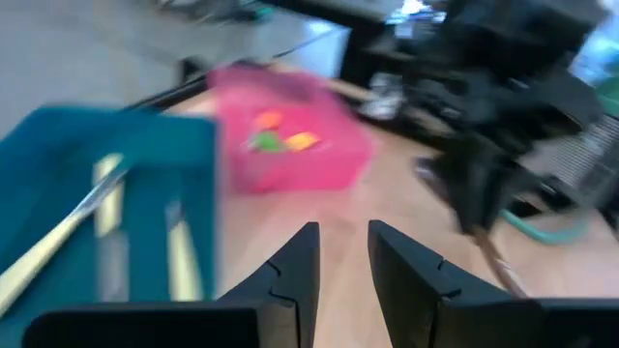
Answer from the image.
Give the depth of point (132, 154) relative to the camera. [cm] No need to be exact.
35
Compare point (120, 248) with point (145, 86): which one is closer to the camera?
point (120, 248)
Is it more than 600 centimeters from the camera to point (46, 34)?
No.
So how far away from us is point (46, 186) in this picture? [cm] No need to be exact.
32
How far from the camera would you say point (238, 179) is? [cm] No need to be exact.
37
